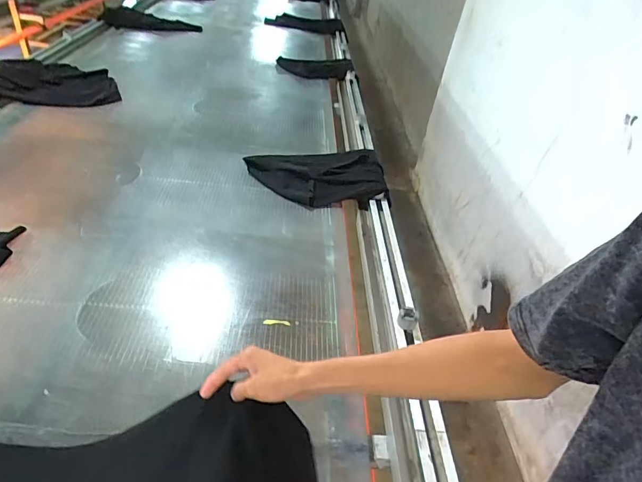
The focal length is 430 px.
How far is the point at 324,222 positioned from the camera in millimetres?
1093

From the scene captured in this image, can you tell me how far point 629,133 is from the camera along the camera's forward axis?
1269mm

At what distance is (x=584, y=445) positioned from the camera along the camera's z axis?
12.71 inches

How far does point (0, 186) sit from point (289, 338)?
816 mm

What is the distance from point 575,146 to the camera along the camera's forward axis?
1472mm

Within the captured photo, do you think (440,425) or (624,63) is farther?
(624,63)

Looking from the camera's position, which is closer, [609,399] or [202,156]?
[609,399]

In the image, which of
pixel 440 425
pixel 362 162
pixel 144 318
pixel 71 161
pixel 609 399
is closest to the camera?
pixel 609 399

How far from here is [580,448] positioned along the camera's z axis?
1.068 feet

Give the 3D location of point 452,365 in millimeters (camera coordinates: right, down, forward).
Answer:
(147, 139, 482)

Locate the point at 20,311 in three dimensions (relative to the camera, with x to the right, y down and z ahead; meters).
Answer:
(-0.546, 0.128, 0.772)

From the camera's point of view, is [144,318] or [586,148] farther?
[586,148]

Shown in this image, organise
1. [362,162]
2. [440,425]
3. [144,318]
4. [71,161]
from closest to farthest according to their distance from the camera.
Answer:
[440,425], [144,318], [71,161], [362,162]

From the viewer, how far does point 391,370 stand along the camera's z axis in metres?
0.507

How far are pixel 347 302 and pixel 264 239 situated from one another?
0.821ft

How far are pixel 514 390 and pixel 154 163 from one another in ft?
3.481

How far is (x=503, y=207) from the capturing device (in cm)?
171.2

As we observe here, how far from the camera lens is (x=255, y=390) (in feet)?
1.734

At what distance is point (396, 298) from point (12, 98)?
1.299 metres

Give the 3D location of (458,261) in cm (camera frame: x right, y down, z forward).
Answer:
(72.0, 10.9, 225.1)

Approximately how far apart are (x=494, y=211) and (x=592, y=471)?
5.156 ft

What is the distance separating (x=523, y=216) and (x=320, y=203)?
0.880 metres

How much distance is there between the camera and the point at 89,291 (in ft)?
2.701
